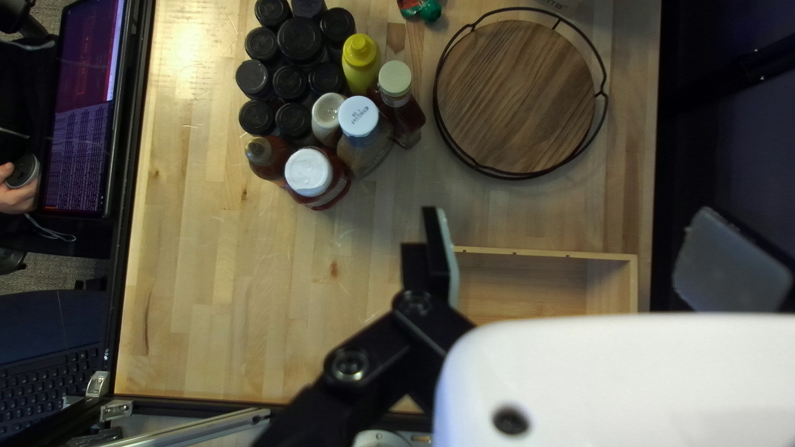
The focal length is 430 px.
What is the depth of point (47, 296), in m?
0.835
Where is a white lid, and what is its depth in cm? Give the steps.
Position in the image: (307, 168)
Edge pixels: (288, 159), (329, 185)
Span in the image = sqrt((329 - 288)^2 + (185 - 159)^2) = 49 px
Actual span ≈ 5.4 cm
Depth = focal length * actual span / span in the image = 430 * 5.4 / 49 = 47.4 cm
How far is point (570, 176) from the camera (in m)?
0.643
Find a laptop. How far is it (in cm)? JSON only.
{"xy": [103, 44], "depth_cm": 66.6}
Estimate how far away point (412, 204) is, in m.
0.643
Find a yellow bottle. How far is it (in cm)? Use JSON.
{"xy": [360, 49], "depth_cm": 49.9}
